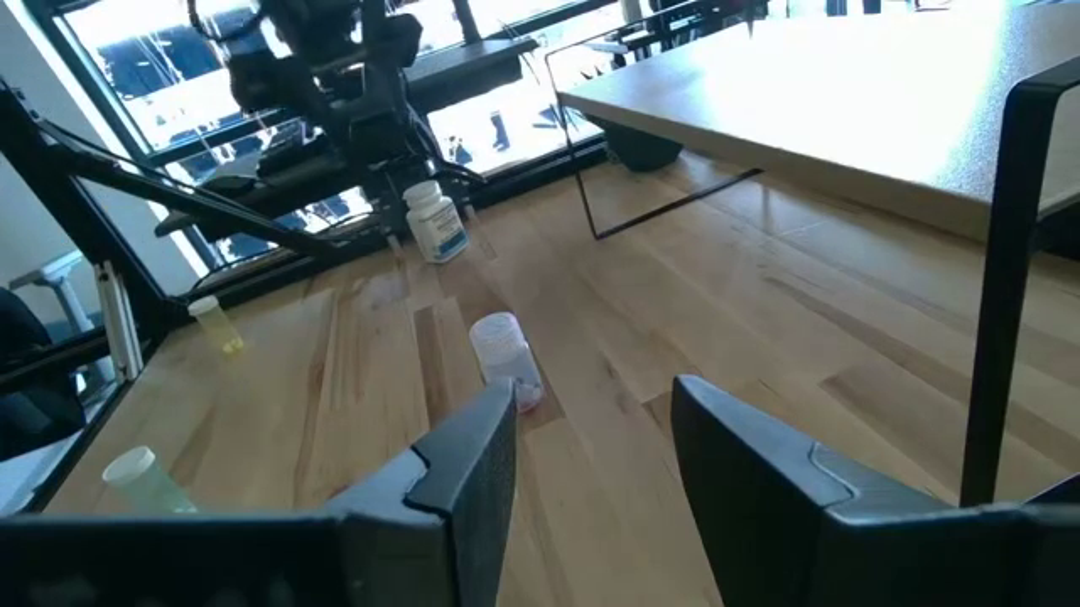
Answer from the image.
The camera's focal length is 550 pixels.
### From the camera's spot, on which side of the white bottle at pixel (432, 218) should I tell someone to look for the white cap at pixel (129, 466), right or left?
left

### With the photo rotated by two full turns, is the white cap at pixel (129, 466) to the right or left of the white bottle at pixel (432, 218)?
left

### If the image were displayed upside down on a monitor, which of the white cap at pixel (129, 466) or the white bottle at pixel (432, 218) would a viewer see further up the screen?
the white cap

